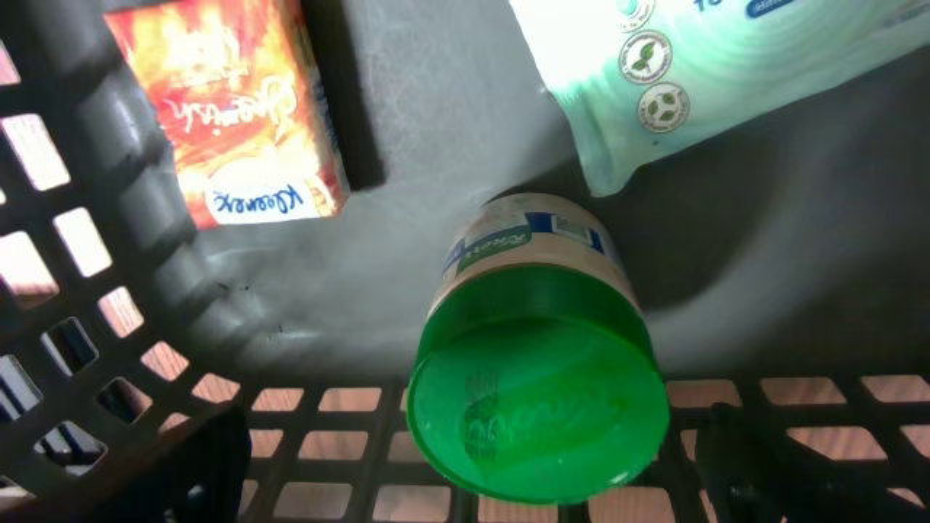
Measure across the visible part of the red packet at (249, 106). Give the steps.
Physical size: about 5.2 cm
Endpoints: (164, 129), (320, 88)
Apparent size = sqrt((320 - 164)^2 + (129 - 88)^2) = 161 px
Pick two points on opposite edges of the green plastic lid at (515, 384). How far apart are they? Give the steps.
Physical size: about 6.0 cm
Endpoints: (411, 384), (661, 384)
Apparent size = 661 - 411 = 250 px
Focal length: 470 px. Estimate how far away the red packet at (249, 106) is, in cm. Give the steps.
Distance from the camera = focal length * physical size / apparent size = 470 * 5.2 / 161 = 15.2 cm
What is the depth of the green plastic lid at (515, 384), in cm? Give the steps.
Distance from the camera = focal length * physical size / apparent size = 470 * 6.0 / 250 = 11.3 cm
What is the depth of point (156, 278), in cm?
20.7
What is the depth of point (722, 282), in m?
0.184
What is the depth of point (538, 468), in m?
0.126
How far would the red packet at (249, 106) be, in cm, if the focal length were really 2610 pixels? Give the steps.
Distance from the camera = focal length * physical size / apparent size = 2610 * 5.2 / 161 = 84.3 cm
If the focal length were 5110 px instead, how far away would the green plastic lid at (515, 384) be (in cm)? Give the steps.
Distance from the camera = focal length * physical size / apparent size = 5110 * 6.0 / 250 = 122.6 cm
